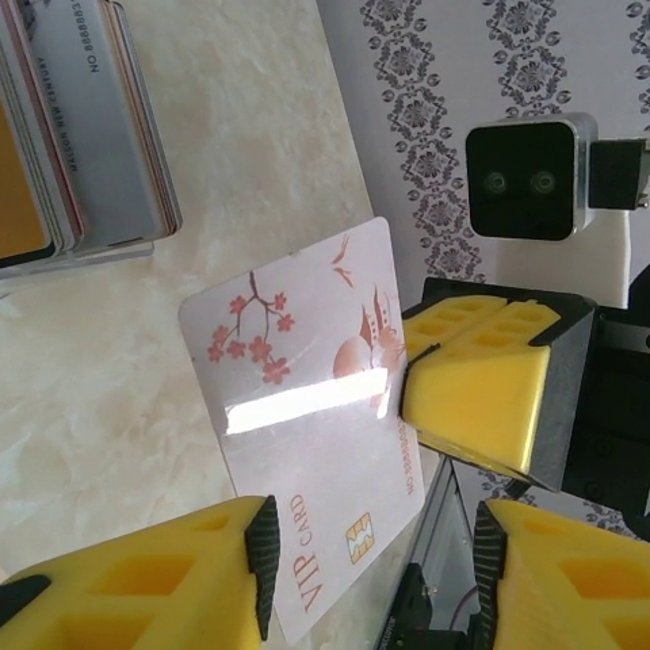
### need to line up on the blossom-printed credit card, how much each way
Answer in centimeters. Just the number. Use signs: + is right and up.
[-1.7, 2.0]

### would 1 cm of forward travel leave the gripper short of the blossom-printed credit card
Answer yes or no.
Yes.

